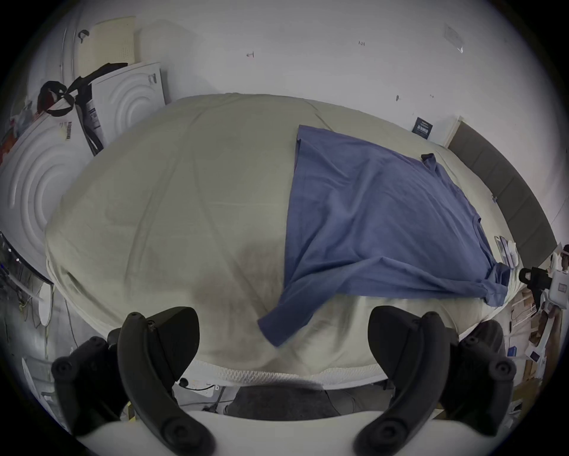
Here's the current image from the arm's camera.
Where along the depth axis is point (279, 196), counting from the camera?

In this image, the depth of point (279, 196) is roughly 25.1 centimetres.

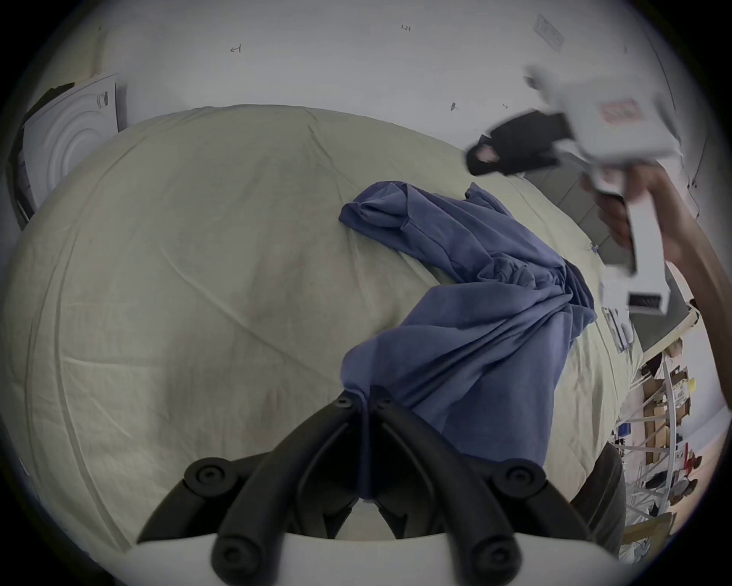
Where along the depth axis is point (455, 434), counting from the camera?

In this image, the depth of point (455, 434) is roughly 10.9 centimetres.

